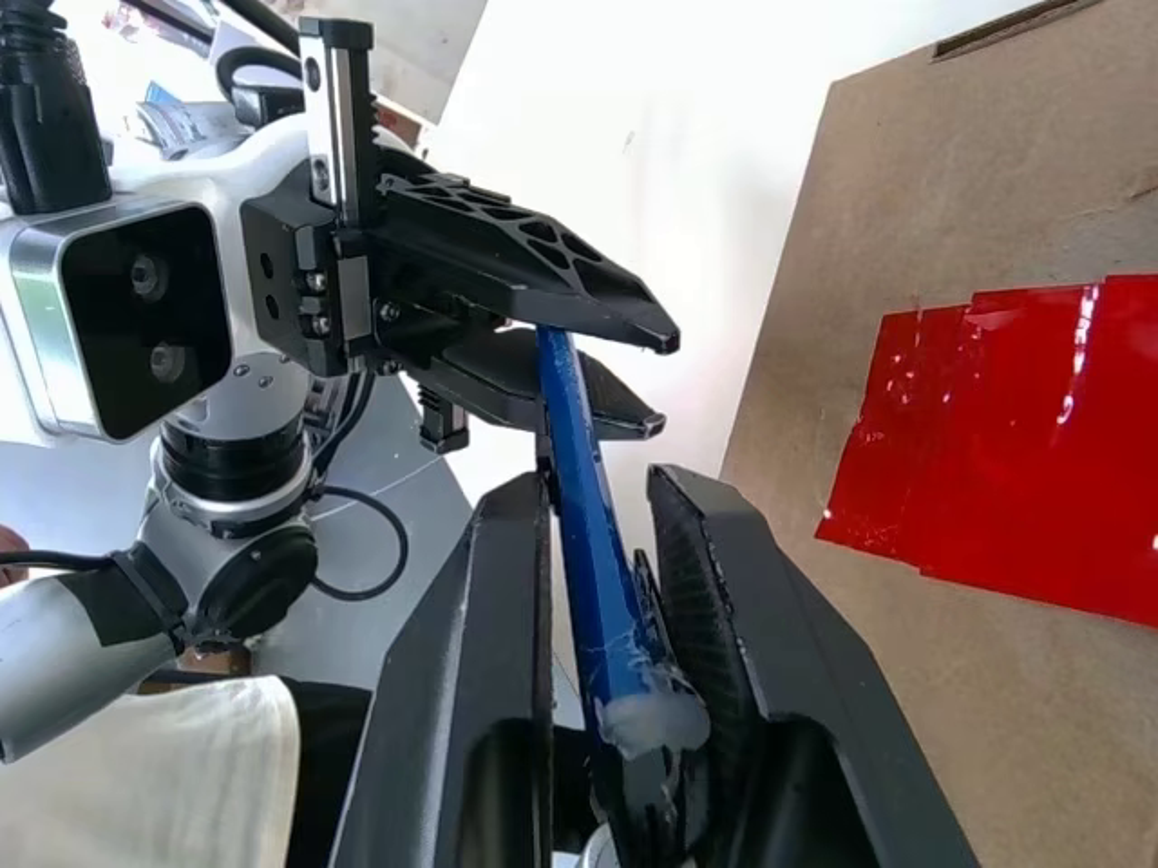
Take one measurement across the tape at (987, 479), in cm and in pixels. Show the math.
Actual span ≈ 5.1 cm
Edge pixels: (987, 292), (987, 590)
Span in pixels = 590 − 292 = 298 px
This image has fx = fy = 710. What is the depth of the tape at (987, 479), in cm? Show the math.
Depth = focal length × actual span ÷ span in pixels = 710 × 5.1 ÷ 298 = 12.2 cm
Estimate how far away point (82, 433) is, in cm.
12.8
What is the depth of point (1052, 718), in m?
0.10
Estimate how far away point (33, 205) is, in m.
0.13
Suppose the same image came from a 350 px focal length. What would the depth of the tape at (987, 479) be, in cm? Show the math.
Depth = focal length × actual span ÷ span in pixels = 350 × 5.1 ÷ 298 = 6.0 cm
